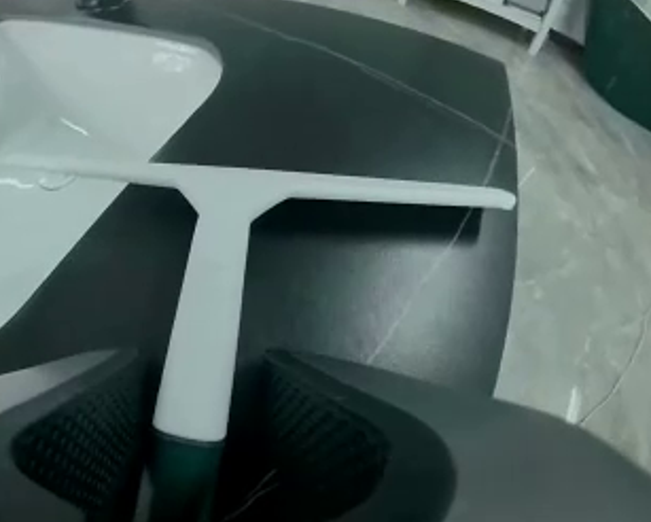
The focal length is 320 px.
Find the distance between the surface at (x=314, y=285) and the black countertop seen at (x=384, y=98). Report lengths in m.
around 0.131 m

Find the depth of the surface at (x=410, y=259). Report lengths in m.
around 0.148 m

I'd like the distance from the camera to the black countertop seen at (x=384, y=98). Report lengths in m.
around 0.192 m

